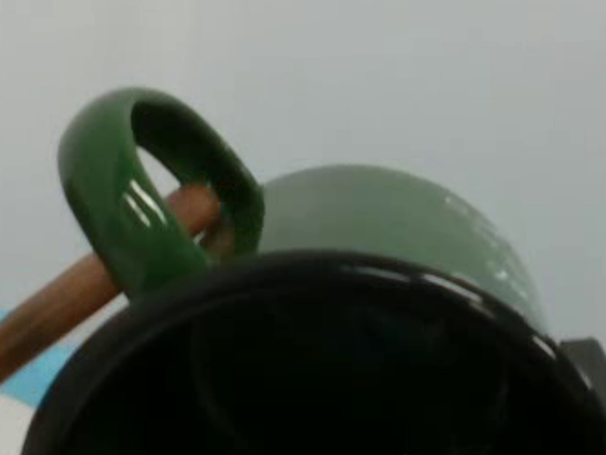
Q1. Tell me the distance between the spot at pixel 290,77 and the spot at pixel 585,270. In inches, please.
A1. Somewhere around 9.9 inches.

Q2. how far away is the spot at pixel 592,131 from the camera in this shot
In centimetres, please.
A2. Depth: 72.7 centimetres.

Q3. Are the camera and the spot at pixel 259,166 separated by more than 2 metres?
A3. No.

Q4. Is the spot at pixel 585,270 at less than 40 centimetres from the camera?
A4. No.

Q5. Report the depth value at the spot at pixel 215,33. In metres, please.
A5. Roughly 0.752 metres from the viewpoint.

